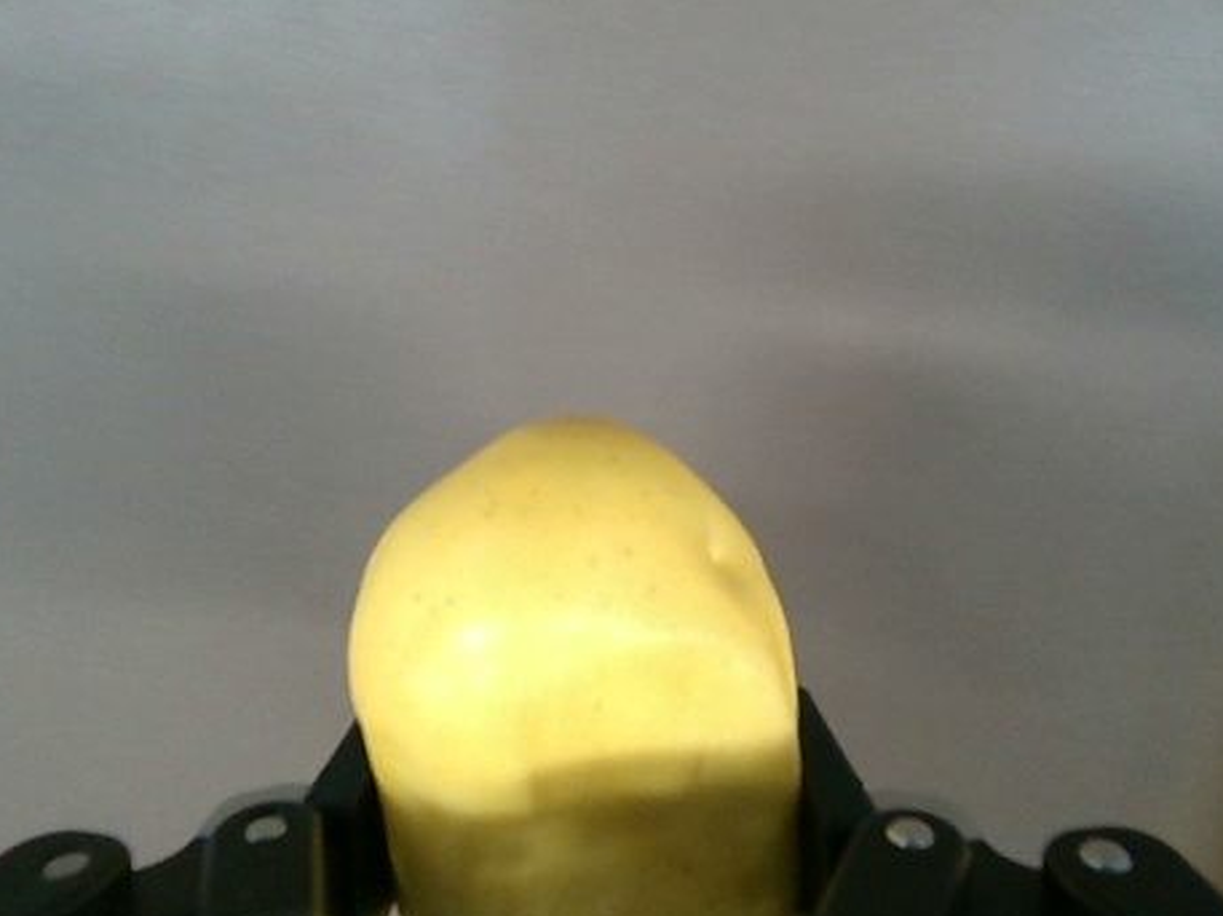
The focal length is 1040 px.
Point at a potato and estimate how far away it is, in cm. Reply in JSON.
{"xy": [576, 689], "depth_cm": 11.4}
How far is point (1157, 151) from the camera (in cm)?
25.6
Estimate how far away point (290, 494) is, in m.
0.29
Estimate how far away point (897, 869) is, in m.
0.11
